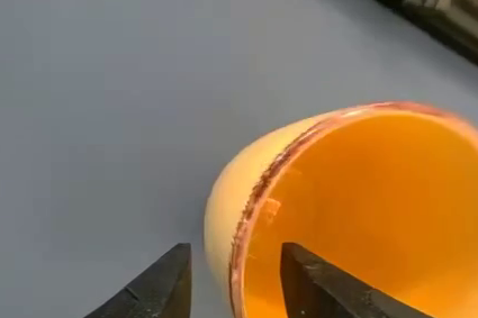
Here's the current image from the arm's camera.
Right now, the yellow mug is 0.066 metres from the gripper tips.
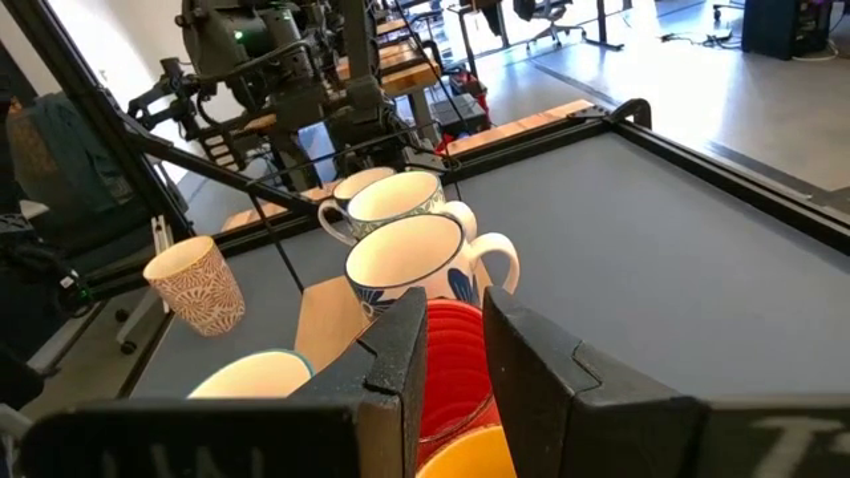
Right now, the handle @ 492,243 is 0.190 metres from the gripper tips.
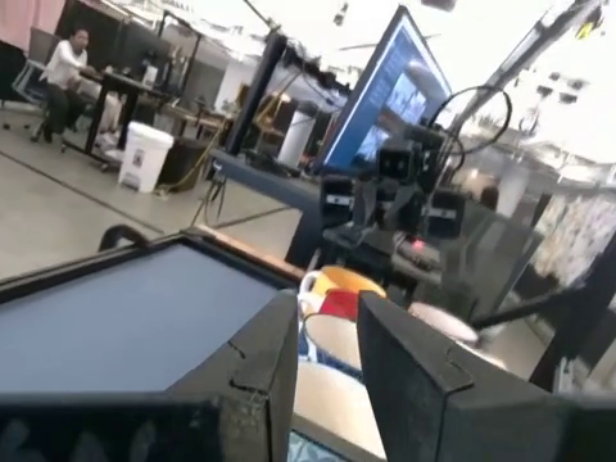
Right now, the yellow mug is 0.386 metres from the gripper tips.
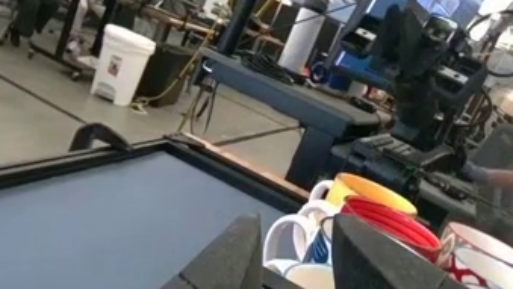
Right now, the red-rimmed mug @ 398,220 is 0.330 metres from the gripper tips.
